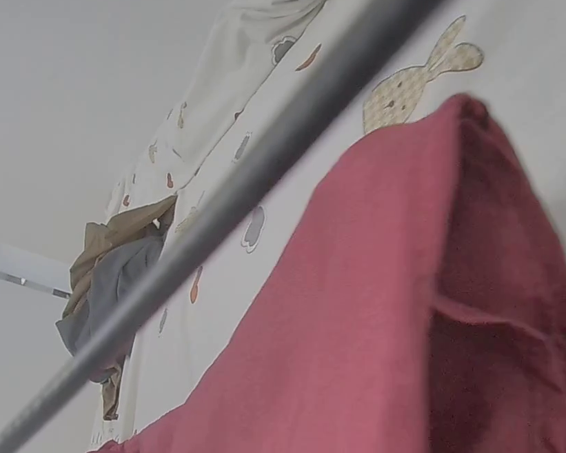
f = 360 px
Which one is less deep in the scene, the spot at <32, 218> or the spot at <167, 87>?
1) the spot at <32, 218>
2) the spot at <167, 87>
2)
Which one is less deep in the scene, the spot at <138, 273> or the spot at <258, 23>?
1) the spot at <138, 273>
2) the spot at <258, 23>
2)
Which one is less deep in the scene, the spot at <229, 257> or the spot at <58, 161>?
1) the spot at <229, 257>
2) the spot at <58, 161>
1)
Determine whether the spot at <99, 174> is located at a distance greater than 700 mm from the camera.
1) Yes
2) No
1)
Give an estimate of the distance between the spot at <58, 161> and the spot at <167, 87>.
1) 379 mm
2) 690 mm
2)
